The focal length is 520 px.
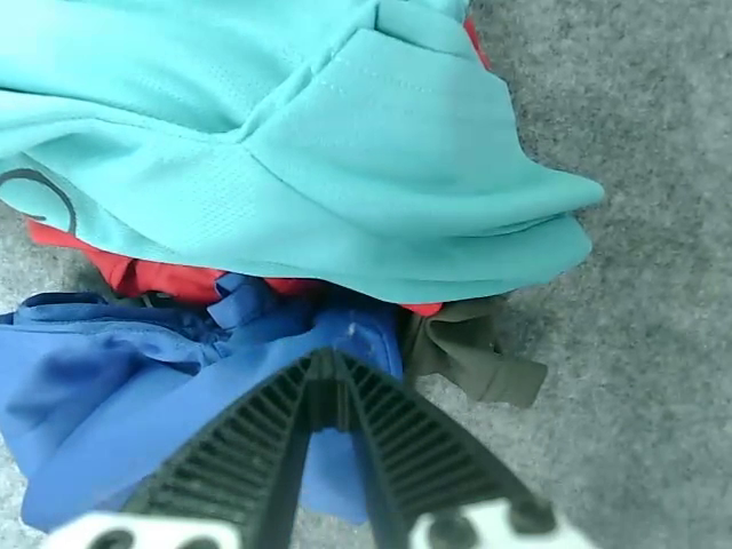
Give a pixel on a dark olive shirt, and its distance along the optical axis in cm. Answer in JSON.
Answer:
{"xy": [469, 349], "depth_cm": 21.2}

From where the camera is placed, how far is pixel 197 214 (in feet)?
0.462

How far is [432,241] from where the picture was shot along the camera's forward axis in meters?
0.168

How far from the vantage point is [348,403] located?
0.379 feet

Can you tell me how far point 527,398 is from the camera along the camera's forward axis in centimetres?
20.7

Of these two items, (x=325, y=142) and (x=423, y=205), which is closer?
(x=325, y=142)

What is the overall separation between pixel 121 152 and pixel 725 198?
0.245 metres

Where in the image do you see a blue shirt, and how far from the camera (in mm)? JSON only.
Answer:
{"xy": [102, 376], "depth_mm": 214}

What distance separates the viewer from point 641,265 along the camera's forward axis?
0.782ft

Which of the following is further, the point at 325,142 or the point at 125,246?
the point at 125,246

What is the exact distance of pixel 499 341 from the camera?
24.5 centimetres

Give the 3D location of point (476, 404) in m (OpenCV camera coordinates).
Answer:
(0.055, 0.063, 0.252)

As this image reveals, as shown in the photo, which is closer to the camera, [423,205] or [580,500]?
[423,205]

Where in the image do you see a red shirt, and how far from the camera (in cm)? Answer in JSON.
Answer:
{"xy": [172, 278], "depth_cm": 20.7}

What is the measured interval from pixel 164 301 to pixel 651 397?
23.3 cm

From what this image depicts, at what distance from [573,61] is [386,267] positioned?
0.447 feet

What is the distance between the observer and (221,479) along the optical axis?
0.086 m

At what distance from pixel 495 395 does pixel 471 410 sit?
44 millimetres

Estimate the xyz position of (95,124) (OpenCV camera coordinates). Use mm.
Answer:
(-67, -38, 130)

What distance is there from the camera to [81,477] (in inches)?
7.01
